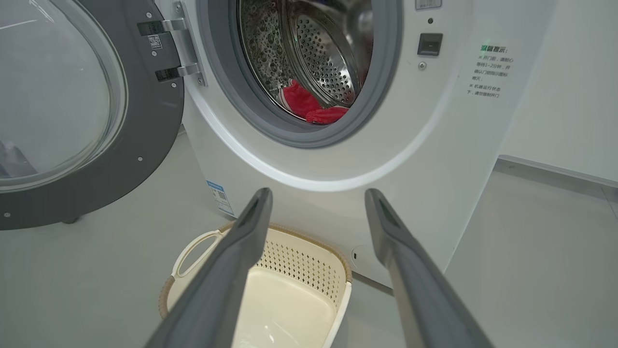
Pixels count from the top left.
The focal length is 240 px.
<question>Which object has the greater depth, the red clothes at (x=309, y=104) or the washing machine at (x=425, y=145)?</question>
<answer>red clothes</answer>
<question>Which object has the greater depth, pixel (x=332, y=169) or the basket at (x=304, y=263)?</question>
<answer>basket at (x=304, y=263)</answer>
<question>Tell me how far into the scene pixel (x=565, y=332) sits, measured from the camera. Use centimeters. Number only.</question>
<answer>39.6</answer>
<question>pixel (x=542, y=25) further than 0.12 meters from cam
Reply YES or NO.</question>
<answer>YES</answer>
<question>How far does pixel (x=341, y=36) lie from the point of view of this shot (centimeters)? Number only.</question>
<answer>61.4</answer>
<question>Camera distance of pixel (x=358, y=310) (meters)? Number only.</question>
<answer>0.457</answer>
